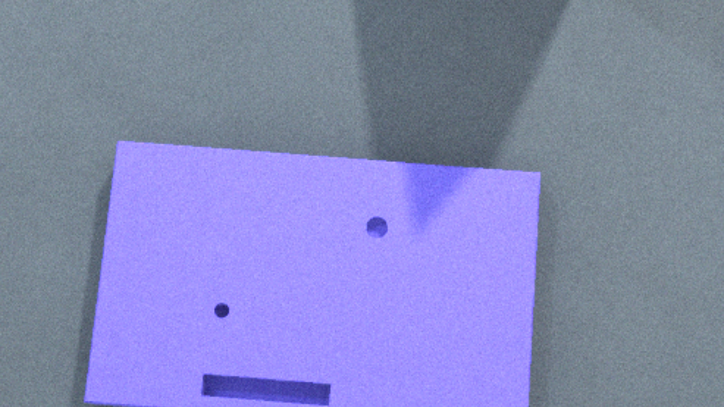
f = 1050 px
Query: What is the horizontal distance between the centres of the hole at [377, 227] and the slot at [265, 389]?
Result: Approx. 67 millimetres.
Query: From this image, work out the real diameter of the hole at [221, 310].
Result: Approx. 5 millimetres.
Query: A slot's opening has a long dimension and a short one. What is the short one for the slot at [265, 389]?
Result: Approx. 7 millimetres.
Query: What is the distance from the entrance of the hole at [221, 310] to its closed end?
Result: Approx. 6 millimetres.
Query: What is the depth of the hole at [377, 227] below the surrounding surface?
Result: Approx. 3 millimetres.
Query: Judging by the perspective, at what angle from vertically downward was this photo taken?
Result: Approx. 14 deg.
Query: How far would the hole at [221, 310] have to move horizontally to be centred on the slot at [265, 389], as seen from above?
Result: Approx. 31 millimetres.
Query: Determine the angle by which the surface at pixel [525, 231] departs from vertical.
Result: Approx. 90 deg.
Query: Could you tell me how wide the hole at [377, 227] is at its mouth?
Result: Approx. 8 millimetres.
